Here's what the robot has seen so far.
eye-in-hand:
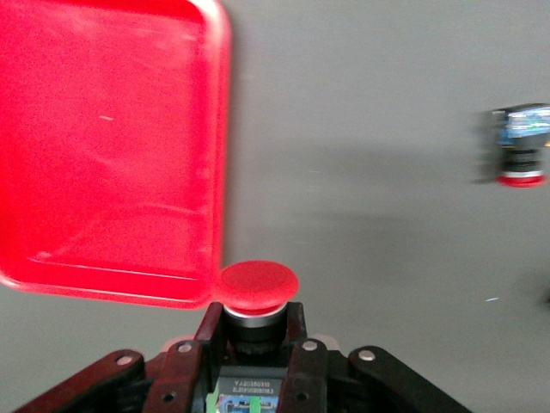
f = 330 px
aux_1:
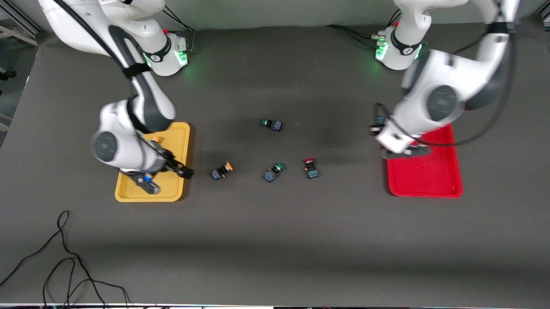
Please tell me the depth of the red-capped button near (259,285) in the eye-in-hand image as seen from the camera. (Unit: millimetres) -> Close to 145 mm.
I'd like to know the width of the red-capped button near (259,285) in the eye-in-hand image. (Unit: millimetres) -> About 37 mm.
